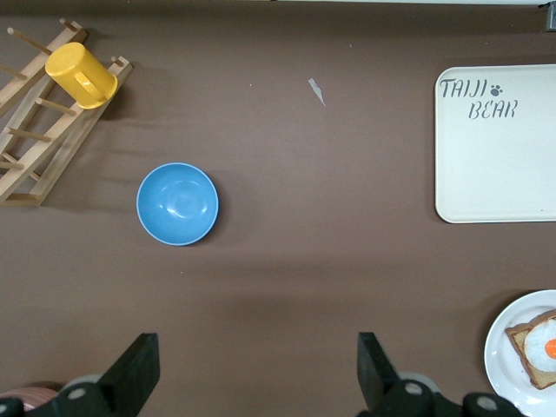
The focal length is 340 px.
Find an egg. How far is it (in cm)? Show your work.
Location: (539, 342)
Endpoints: (539, 323), (539, 369)
Apparent size = 369 − 323 = 46 px
Real size ≈ 8.0 cm
Distance from the camera = focal length × real size / apparent size = 340 × 8.0 / 46 = 59.1 cm
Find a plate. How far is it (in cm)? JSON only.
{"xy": [508, 378], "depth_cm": 57.7}
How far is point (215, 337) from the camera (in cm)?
60.3
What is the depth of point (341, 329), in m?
0.596
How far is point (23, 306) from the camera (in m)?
0.612
